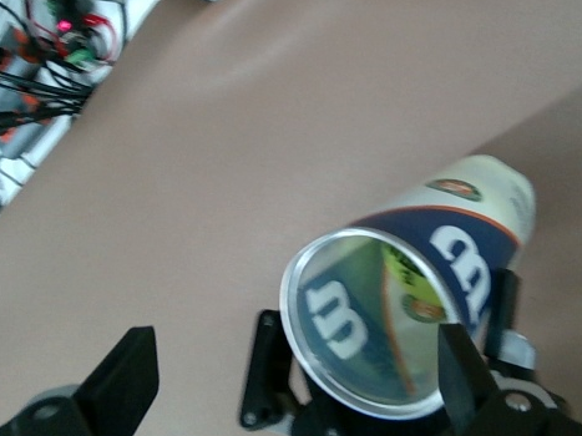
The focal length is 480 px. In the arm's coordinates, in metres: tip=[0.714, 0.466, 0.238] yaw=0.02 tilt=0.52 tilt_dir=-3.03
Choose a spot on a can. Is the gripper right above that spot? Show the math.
Can: pixel (369, 292)
Going straight down, the gripper lands at: (324, 310)
Error right in the image ≈ 0.012 m
Error up in the image ≈ 0.004 m
Image right, in the arm's axes = (cos(yaw), sin(yaw)) = (cos(0.02), sin(0.02)) = (1.000, 0.020)
Image up, in the arm's axes = (-sin(yaw), cos(yaw)) = (-0.020, 1.000)
Move = error right × image right + error up × image up = 0.012 × (1.000, 0.020) + 0.004 × (-0.020, 1.000) = (0.012, 0.004) m
Target = tip + move = (0.714, 0.466) + (0.012, 0.004) = (0.726, 0.470) m
Distance to move = √(0.012² + 0.004²) = 0.013 m
Lined up (within 0.02 m)? 0.013 < 0.02, so yes
